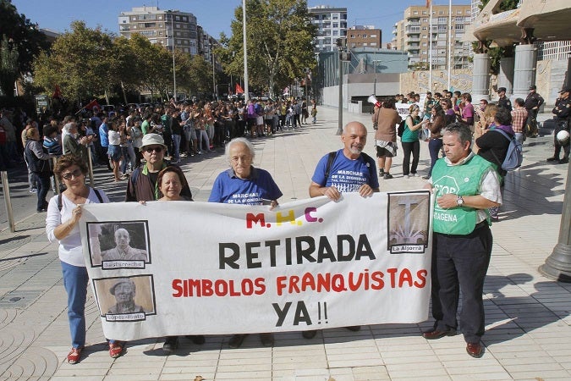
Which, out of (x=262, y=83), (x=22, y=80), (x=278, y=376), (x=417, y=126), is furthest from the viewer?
(x=262, y=83)

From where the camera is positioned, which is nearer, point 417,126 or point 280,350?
point 280,350

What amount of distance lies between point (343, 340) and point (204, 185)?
26.2 ft

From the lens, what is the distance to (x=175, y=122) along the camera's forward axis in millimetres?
16281

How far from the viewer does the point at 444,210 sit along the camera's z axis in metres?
4.00

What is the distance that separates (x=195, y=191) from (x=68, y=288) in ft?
23.3

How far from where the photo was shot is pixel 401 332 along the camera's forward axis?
14.6ft

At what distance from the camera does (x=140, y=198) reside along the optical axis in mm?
4477

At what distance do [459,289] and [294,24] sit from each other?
2198 inches

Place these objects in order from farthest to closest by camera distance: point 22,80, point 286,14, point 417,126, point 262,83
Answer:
1. point 262,83
2. point 286,14
3. point 22,80
4. point 417,126

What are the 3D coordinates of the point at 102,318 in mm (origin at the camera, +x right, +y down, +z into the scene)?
(-1492, 1047, 4055)

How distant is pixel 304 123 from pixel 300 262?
2969 cm

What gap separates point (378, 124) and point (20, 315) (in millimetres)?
8429

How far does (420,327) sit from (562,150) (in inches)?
488

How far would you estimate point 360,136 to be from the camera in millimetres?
4395

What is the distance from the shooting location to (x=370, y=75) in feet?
173

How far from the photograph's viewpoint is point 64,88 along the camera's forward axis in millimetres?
31469

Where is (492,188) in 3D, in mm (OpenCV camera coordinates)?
(1594, -16, 3818)

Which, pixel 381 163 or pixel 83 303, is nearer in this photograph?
pixel 83 303

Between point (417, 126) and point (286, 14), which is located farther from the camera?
point (286, 14)

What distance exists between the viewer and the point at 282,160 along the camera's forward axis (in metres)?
15.9

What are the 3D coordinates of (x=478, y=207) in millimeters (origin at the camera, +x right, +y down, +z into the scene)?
(1479, 126, 3807)

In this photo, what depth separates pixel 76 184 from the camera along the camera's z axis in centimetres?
395
